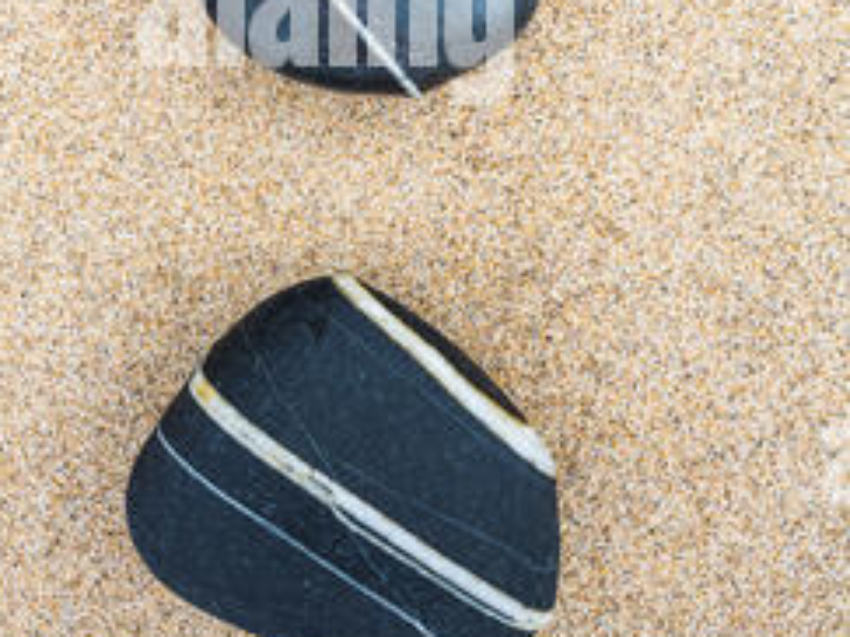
lens-to-smooth oval pebble at (x=351, y=488) distance (centimetres) = 31
